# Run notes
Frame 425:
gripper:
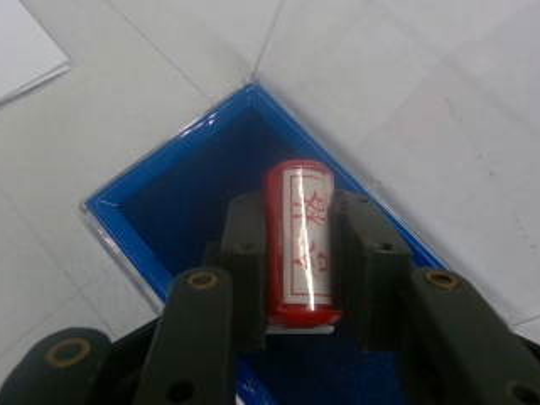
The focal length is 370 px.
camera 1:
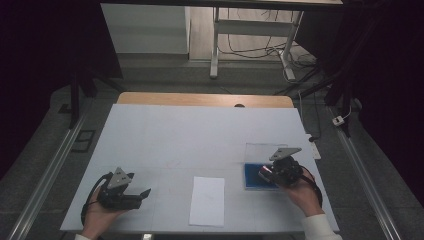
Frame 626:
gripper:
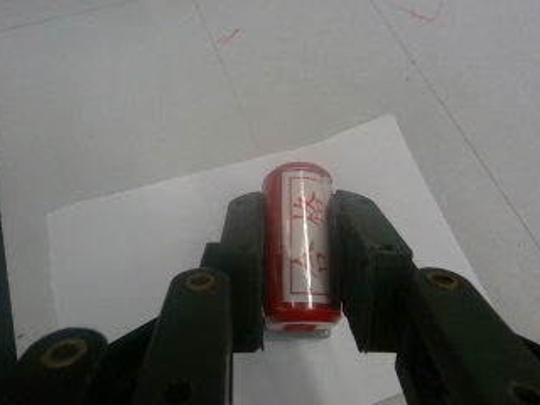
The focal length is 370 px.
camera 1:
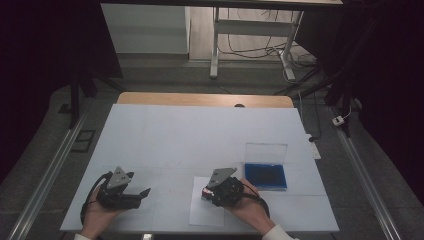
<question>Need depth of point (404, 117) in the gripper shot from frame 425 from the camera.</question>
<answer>17.1 centimeters</answer>
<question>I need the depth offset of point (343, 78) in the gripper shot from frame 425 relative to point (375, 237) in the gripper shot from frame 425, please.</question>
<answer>9.7 centimeters</answer>
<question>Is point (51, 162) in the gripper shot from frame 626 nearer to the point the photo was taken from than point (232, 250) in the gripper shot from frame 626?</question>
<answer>no</answer>
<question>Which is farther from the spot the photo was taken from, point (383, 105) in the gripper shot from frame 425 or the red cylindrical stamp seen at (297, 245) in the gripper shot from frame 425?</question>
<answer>point (383, 105) in the gripper shot from frame 425</answer>
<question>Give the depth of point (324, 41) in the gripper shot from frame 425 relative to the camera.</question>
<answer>18.3 centimeters</answer>
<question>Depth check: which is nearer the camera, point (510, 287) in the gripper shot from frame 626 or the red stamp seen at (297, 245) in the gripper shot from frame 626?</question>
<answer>the red stamp seen at (297, 245) in the gripper shot from frame 626</answer>
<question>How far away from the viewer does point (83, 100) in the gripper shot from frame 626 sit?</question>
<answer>16.5 centimeters</answer>
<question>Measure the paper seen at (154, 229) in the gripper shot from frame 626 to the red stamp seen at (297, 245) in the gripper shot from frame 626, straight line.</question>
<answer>7.3 centimeters</answer>
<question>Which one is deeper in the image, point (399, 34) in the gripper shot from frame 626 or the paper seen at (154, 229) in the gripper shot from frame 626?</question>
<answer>point (399, 34) in the gripper shot from frame 626</answer>
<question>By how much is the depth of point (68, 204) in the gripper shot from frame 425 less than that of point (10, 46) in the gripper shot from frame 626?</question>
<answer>2.8 centimeters</answer>
